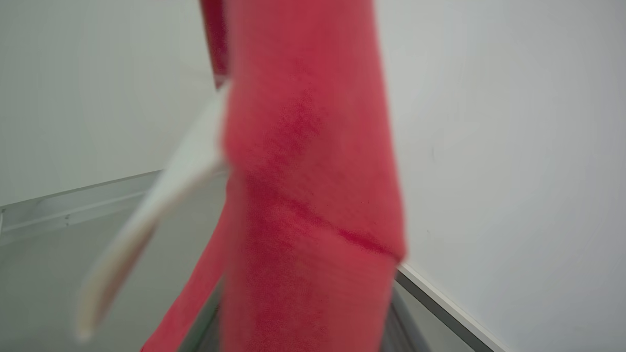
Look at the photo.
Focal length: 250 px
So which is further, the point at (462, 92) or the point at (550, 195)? point at (462, 92)
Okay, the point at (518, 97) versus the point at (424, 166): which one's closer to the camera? point at (518, 97)
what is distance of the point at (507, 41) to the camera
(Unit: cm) 34.5
